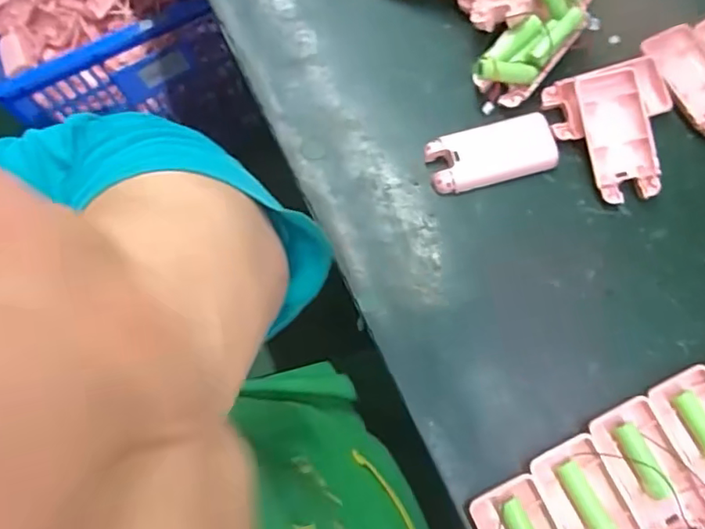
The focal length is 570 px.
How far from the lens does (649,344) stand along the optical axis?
1.217ft

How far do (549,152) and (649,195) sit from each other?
77mm

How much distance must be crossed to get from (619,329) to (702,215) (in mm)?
111

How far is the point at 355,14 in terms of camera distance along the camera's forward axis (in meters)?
0.47

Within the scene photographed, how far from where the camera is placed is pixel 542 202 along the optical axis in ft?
1.34

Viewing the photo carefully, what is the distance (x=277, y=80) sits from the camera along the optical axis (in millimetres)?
455

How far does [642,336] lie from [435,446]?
0.525 feet

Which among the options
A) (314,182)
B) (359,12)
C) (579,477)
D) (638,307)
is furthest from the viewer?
(359,12)

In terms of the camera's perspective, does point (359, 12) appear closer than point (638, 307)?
No

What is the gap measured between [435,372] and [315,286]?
0.432 feet

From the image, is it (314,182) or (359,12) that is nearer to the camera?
(314,182)

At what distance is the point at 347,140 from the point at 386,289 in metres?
0.12

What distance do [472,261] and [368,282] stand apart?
0.08m

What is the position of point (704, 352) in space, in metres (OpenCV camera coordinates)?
(0.238, 0.060, 0.365)

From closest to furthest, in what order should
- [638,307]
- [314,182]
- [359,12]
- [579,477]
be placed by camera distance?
[579,477] < [638,307] < [314,182] < [359,12]

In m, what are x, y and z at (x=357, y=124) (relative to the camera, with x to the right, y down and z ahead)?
(0.005, -0.108, 0.440)

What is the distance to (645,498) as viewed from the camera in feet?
1.12

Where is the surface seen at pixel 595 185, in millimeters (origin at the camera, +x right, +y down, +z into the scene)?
(179, -59, 404)

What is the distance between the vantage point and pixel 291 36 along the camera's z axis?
46.9 cm

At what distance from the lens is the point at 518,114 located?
0.42 metres

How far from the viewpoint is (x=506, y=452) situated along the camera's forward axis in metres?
0.36

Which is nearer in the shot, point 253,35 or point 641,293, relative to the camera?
point 641,293

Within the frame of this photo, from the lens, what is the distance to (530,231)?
0.40 metres
